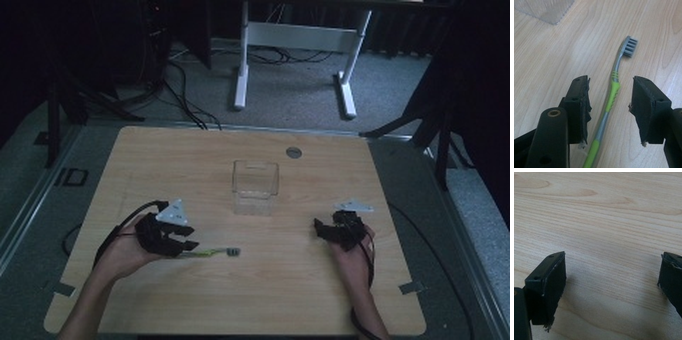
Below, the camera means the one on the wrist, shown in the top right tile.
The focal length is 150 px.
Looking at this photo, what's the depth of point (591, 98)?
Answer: Estimated at 18.3 cm.
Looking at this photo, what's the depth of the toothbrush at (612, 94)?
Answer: Estimated at 17.4 cm.
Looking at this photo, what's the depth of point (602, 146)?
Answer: Estimated at 16.5 cm.
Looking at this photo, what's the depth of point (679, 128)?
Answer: Estimated at 6.3 cm.
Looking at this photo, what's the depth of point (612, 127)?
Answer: Estimated at 17.2 cm.
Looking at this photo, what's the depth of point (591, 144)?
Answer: Estimated at 15.9 cm.
